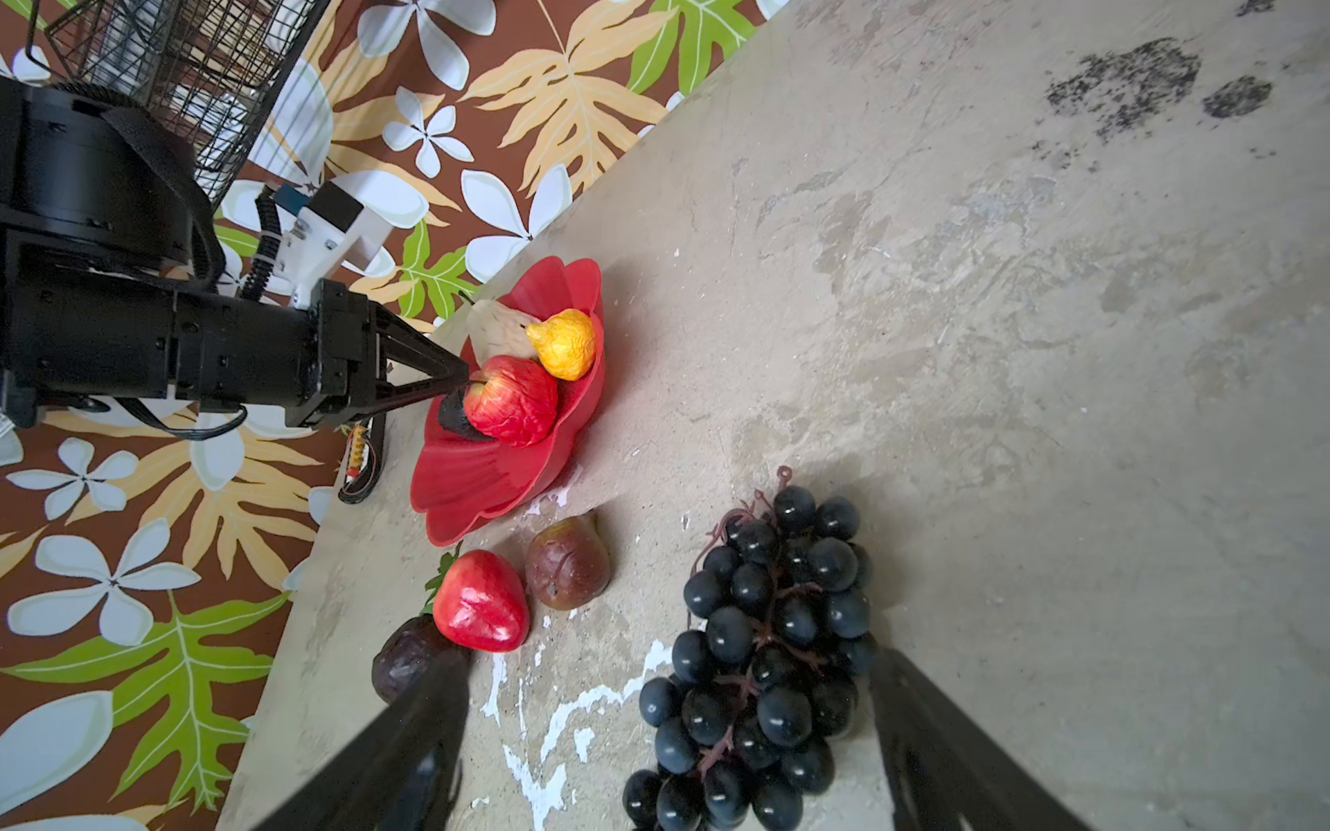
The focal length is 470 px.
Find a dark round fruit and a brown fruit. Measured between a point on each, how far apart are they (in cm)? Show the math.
Dark round fruit: pixel (783, 705), depth ≈ 15.7 cm
Brown fruit: pixel (565, 555), depth ≈ 27.5 cm
Gap across the image ≈ 9.9 cm
Depth gap = 27.5 - 15.7 = 11.8 cm
Distance = sqrt(gap across the image^2 + depth gap^2) = sqrt(9.9^2 + 11.8^2) = 15.4 cm
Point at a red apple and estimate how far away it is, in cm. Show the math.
Position in the image: (510, 402)
Edge pixels: (498, 440), (526, 360)
Size in pixels = sqrt((526 - 498)^2 + (440 - 360)^2) = 85 px
Physical size ≈ 6.5 cm
Depth = focal length * physical size / size in pixels = 470 * 6.5 / 85 = 35.9 cm
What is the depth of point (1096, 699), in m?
0.15
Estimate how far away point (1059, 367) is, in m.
0.19
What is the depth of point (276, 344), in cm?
26.3
